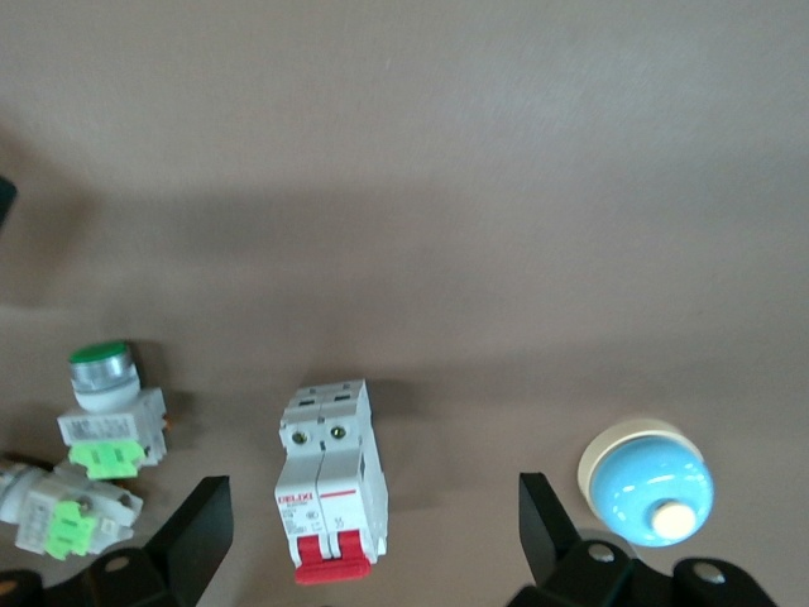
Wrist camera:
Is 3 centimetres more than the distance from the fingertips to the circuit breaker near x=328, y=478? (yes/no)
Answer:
No
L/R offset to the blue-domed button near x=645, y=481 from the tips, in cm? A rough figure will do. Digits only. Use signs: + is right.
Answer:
+13
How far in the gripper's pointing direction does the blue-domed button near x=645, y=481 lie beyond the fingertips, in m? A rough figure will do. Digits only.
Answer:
0.07
